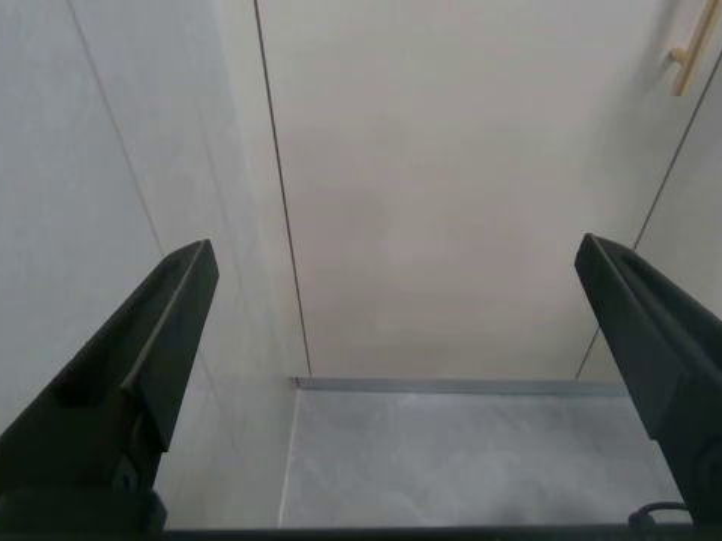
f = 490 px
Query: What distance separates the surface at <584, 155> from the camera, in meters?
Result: It's about 0.551 m away.
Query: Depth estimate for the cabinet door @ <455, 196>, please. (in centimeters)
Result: I'd estimate 60.8 cm.
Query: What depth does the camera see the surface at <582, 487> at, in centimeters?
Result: Somewhere near 73.2 cm.
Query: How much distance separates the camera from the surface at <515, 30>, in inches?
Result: 18.8 in, roughly.
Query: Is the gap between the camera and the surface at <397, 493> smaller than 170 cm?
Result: Yes.
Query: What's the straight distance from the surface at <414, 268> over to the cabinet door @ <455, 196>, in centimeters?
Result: Best guess: 11.6 cm.
